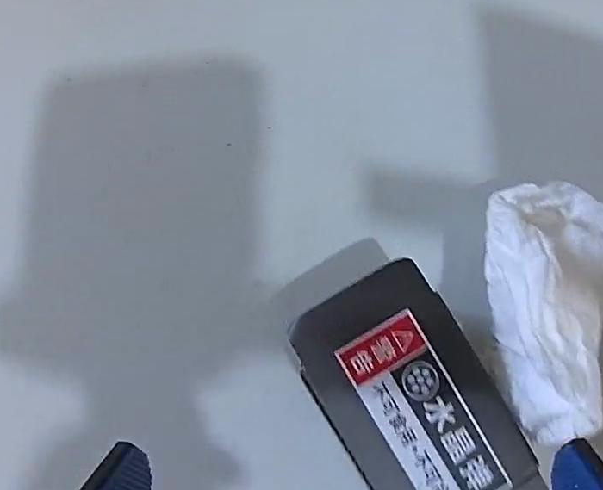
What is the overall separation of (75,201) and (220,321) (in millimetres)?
79

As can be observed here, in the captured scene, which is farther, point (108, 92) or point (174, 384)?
point (108, 92)

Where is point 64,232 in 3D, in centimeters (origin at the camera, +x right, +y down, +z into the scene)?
(-9.5, -0.6, 19.7)

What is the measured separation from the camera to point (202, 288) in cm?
19.1

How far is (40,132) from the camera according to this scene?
21.0 centimetres

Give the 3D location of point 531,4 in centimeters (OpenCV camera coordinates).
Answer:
(11.1, -12.3, 22.8)

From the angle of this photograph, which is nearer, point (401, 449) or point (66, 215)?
point (401, 449)

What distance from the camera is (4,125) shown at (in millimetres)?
212

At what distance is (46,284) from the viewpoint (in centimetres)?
19.2

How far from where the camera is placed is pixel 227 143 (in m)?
0.21

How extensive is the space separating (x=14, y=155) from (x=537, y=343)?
0.22 meters

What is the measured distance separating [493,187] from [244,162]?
0.10 m

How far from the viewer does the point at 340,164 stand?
0.20 m

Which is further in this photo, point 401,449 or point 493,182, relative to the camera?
point 493,182

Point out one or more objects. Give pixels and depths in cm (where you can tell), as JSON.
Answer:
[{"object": "crumpled white tissue", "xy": [563, 279]}, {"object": "white oval table", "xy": [269, 4], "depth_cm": 22.6}, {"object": "flat dark grey cardboard box", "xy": [419, 416], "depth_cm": 15.7}]

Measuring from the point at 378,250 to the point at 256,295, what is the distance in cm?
4.8

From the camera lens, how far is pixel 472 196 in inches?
7.85

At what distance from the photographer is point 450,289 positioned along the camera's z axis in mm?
189
